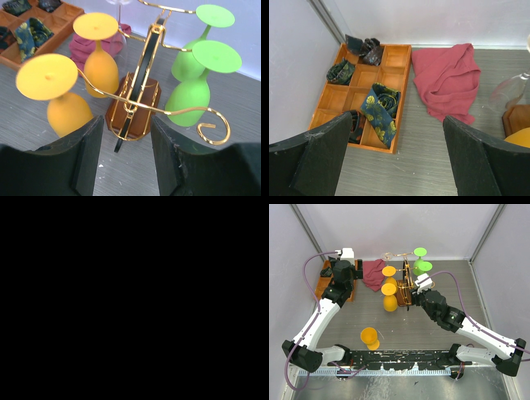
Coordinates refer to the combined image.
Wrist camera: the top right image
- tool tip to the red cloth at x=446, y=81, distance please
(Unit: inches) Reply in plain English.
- Straight-line range from the fingertips to the red cloth at x=446, y=81: 14.3 inches.
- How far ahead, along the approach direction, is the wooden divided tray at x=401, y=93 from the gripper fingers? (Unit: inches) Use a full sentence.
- Along the gripper's pointing direction, the wooden divided tray at x=401, y=93 lies ahead of the fingertips by 8.7 inches.
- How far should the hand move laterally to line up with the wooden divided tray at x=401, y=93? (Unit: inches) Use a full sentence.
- The side-to-side move that centers the gripper on the wooden divided tray at x=401, y=93 is 0.3 inches to the right.
